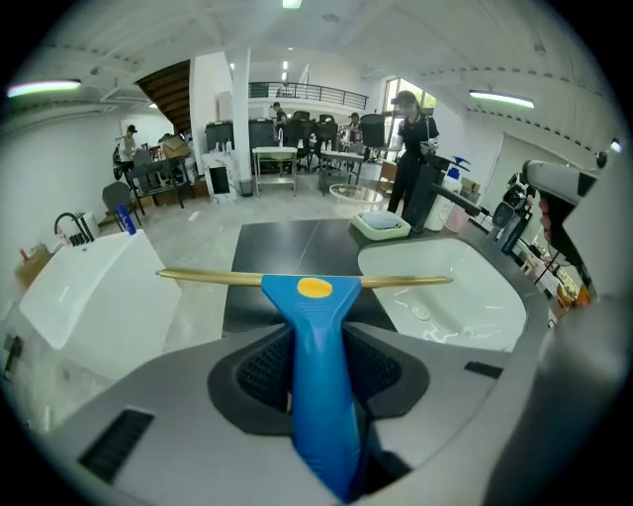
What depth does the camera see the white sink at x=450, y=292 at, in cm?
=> 21.4 cm from the camera.
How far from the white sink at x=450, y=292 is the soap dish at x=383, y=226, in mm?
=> Somewhere around 188 mm.
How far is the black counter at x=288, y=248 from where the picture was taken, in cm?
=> Somewhere near 26.0 cm.
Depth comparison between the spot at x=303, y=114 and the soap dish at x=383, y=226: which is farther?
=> The spot at x=303, y=114.
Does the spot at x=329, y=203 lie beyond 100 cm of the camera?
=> Yes.
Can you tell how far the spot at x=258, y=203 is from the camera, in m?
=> It's roughly 2.427 m from the lens.
